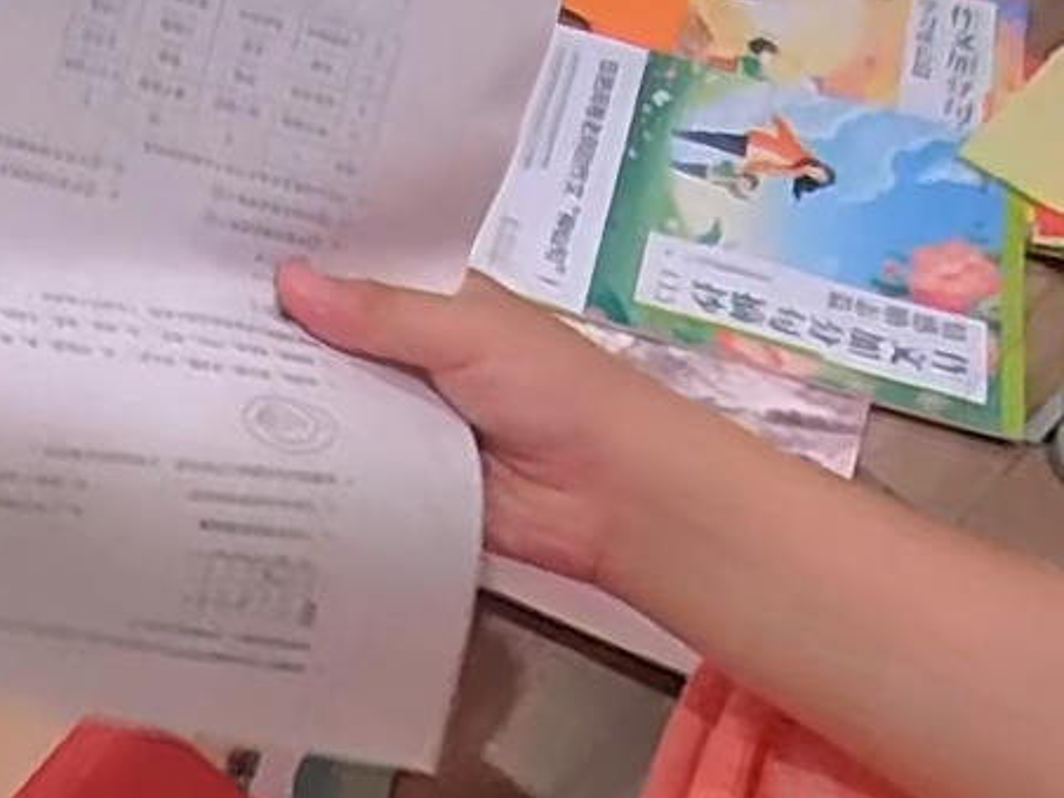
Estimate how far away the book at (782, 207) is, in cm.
67.7
